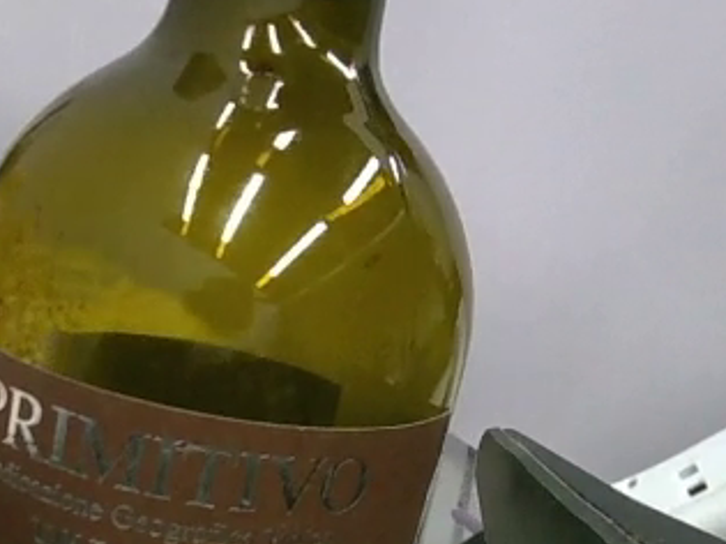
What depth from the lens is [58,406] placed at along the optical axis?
10.3 centimetres

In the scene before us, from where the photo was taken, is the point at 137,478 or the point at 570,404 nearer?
the point at 137,478

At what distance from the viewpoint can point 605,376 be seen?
2.307ft

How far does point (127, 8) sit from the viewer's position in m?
0.666

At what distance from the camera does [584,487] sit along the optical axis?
116 mm

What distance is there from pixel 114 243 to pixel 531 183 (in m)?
0.577

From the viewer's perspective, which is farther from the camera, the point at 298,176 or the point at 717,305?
the point at 717,305

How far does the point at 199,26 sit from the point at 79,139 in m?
0.021

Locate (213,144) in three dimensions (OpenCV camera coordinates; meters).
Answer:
(-0.018, -0.015, 0.109)

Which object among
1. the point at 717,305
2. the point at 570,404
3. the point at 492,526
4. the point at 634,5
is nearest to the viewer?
the point at 492,526

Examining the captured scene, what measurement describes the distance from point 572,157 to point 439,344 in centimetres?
55.0

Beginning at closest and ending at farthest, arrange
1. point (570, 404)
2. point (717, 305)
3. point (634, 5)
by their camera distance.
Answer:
point (634, 5) → point (717, 305) → point (570, 404)

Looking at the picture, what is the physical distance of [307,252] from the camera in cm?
10.8

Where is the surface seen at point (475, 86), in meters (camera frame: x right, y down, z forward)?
(0.075, -0.126, 0.643)

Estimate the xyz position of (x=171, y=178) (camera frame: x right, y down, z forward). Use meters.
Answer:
(-0.023, -0.011, 0.107)

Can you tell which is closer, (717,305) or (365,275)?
(365,275)

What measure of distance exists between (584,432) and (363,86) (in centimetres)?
64.0

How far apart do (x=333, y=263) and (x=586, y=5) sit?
55.1cm

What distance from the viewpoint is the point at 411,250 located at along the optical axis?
11.8 centimetres

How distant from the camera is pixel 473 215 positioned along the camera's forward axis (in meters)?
0.676

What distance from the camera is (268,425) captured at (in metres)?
0.105

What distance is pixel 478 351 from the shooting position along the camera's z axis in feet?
2.345

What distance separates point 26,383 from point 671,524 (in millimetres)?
77
